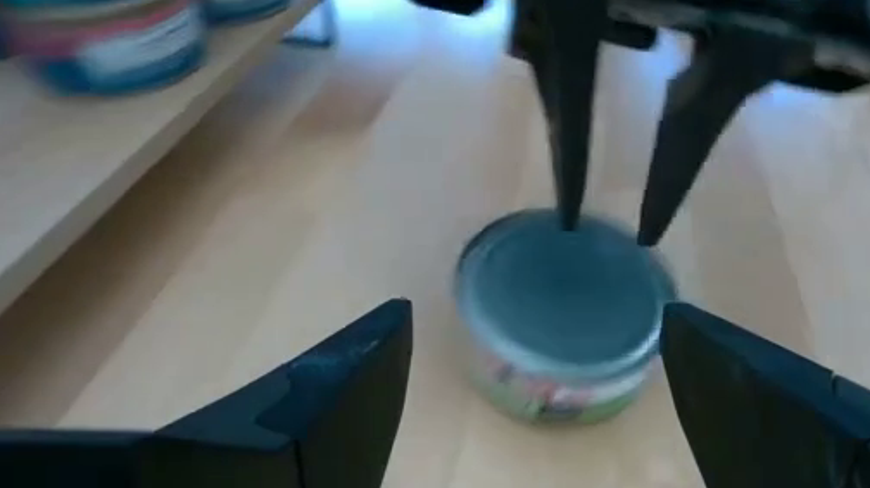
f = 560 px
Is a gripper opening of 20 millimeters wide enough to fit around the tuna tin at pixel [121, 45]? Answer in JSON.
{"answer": false}

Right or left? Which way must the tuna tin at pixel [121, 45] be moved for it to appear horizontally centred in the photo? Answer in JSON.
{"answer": "right"}

